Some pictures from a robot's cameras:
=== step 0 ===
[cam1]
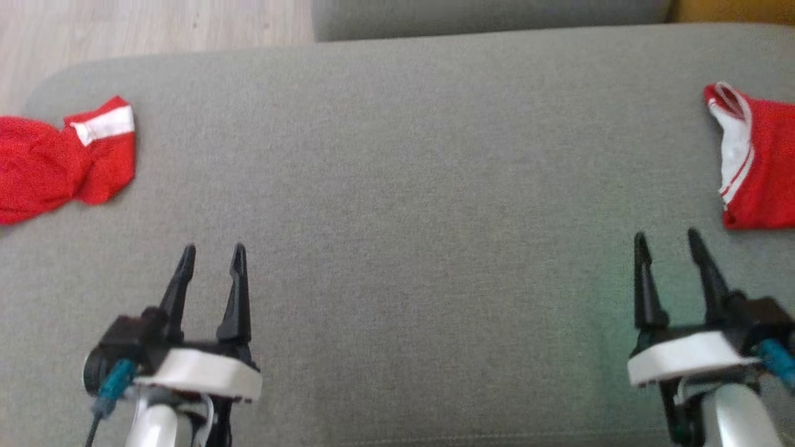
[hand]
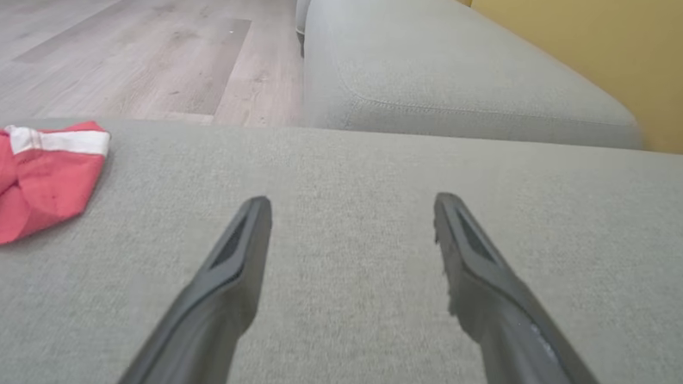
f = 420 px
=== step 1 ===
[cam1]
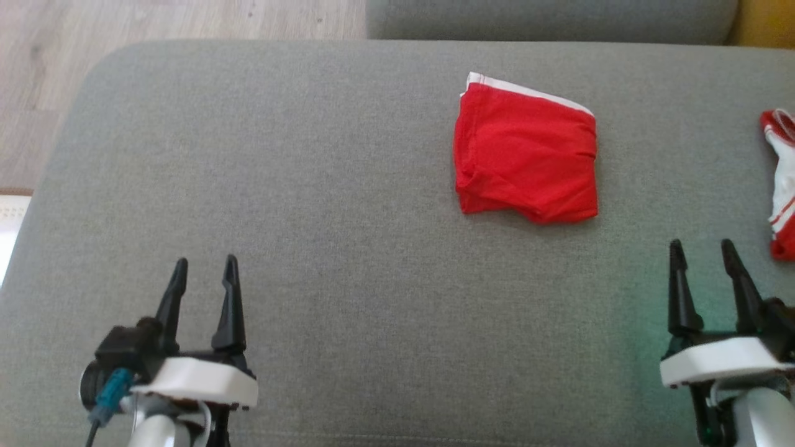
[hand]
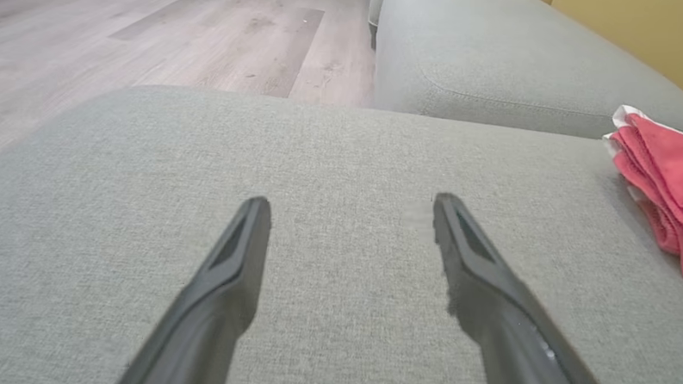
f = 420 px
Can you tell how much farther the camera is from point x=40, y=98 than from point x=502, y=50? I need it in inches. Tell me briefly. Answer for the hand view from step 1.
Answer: by 14.6 inches
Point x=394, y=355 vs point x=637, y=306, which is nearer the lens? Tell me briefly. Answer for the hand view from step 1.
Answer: point x=394, y=355
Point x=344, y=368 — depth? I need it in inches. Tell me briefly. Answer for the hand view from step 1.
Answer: It's about 7.9 inches away.
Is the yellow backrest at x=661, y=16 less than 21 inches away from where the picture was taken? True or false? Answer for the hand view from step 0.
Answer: False.
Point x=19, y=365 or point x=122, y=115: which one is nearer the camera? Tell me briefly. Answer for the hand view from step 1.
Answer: It looks like point x=19, y=365 is nearer.
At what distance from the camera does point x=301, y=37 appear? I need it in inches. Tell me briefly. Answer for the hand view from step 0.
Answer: 68.9 inches, roughly.
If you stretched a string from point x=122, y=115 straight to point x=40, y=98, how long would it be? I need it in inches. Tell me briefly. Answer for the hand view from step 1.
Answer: About 38.0 inches.
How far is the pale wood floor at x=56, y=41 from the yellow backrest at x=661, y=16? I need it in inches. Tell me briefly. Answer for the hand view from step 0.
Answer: Looks like 76.1 inches.
